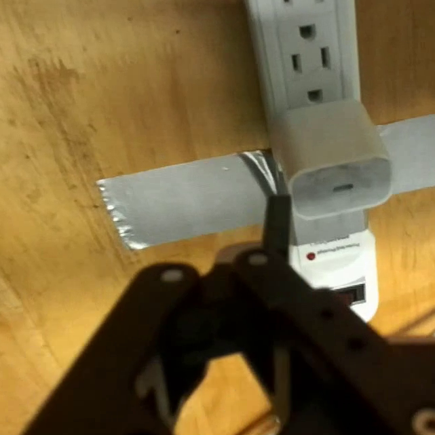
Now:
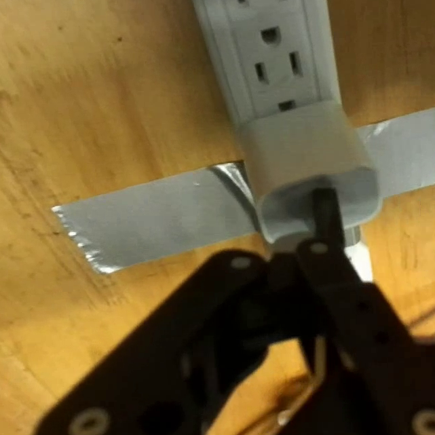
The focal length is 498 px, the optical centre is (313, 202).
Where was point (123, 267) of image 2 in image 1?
[150, 245]
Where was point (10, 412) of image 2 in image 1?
[22, 391]
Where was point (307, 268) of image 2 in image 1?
on the gripper
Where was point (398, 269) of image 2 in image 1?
[398, 268]
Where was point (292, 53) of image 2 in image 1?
[323, 48]
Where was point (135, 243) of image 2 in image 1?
[164, 222]
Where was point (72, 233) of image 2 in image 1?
[110, 207]
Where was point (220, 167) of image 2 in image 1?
[248, 154]
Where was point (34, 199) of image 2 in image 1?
[82, 171]
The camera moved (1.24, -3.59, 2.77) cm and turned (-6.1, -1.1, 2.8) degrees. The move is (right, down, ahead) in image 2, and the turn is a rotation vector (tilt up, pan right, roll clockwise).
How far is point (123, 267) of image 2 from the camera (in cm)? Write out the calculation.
Same point in image 1: (150, 245)
Lens distortion: small
Without the rotation = (150, 245) rotated by (6.1, 1.1, -2.8) degrees = (162, 199)
Disparity in y = 199 - 267 = -68 px
Pixels from centre = 199 - 202 = -3 px
Depth = (focal length × move down - pixels from centre × move ahead) / disparity = (498 × (-3.59) - (-3) × 2.77) / (-68) = (-1787.82 - (-8.31)) / (-68) = -1779.51 / (-68) = 26.2 cm
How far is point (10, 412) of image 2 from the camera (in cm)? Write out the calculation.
Same point in image 1: (22, 391)
Lens distortion: small
Without the rotation = (22, 391) rotated by (6.1, 1.1, -2.8) degrees = (52, 344)
Disparity in y = 344 - 412 = -68 px
Pixels from centre = 344 - 202 = 142 px
Depth = (focal length × move down - pixels from centre × move ahead) / disparity = (498 × (-3.59) - 142 × 2.77) / (-68) = (-1787.82 - 393.34) / (-68) = -2181.16 / (-68) = 32.1 cm
